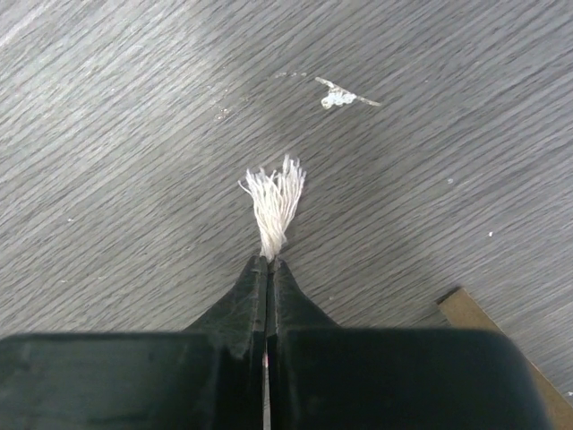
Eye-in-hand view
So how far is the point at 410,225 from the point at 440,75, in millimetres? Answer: Around 54 millimetres.
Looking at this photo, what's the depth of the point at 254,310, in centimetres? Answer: About 9.2 centimetres from the camera.
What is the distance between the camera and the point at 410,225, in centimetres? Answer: Roughly 15.0 centimetres from the viewpoint.
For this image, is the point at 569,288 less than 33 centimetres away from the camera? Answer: yep
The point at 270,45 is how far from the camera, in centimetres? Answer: 12.2 centimetres, roughly.
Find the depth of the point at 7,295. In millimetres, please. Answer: Roughly 146 millimetres from the viewpoint.
